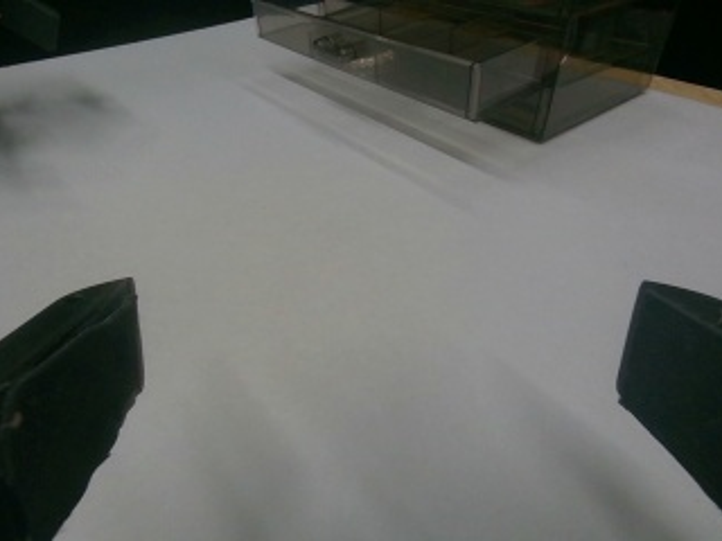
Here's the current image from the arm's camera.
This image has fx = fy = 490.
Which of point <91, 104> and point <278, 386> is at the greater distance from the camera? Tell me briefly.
Point <91, 104> is further away.

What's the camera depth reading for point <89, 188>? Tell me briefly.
It's roughly 274 millimeters from the lens.

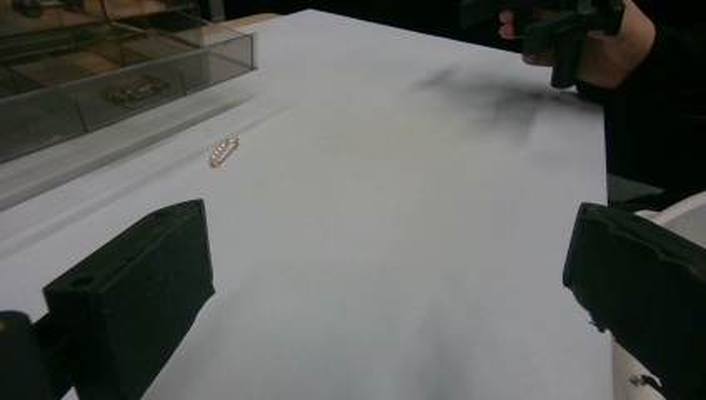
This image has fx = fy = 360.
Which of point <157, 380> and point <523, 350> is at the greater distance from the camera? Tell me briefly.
Point <523, 350> is further away.

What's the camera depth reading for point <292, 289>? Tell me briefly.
It's roughly 179 millimeters from the lens.

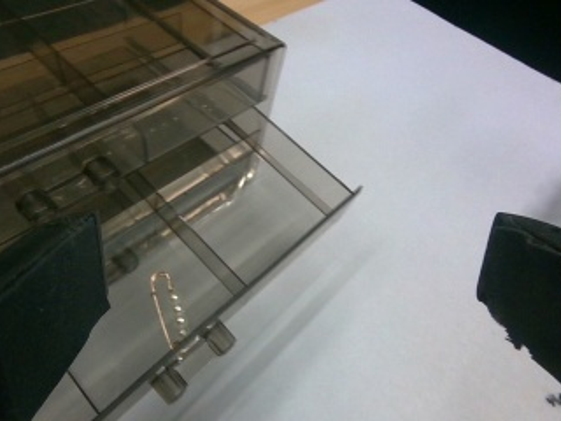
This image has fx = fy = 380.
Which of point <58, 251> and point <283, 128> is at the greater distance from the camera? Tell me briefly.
Point <283, 128> is further away.

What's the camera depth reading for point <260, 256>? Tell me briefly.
It's roughly 233 millimeters from the lens.

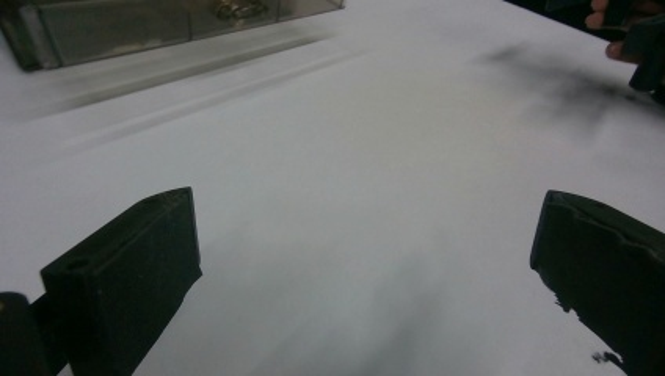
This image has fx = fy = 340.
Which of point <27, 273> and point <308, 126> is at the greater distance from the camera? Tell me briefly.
Point <308, 126> is further away.

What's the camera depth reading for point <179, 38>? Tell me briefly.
It's roughly 210 millimeters from the lens.

